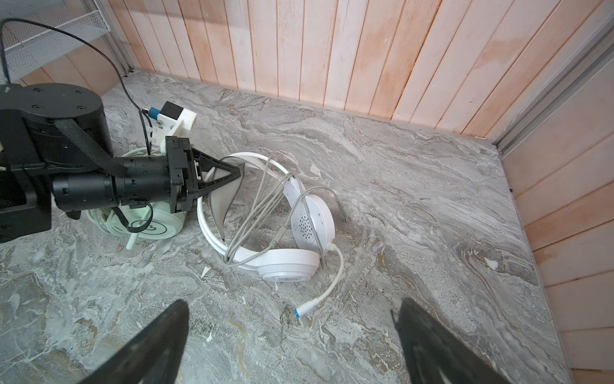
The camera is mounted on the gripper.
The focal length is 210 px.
**How far ahead of the fingertips, along the approach axis, is the plain white plastic headset at 285,262?
Options: 0.066 m | 0.131 m | 0.033 m | 0.263 m**
0.131 m

**Side offset from my fingertips to the plain white plastic headset at 285,262?**
0.005 m to the left.

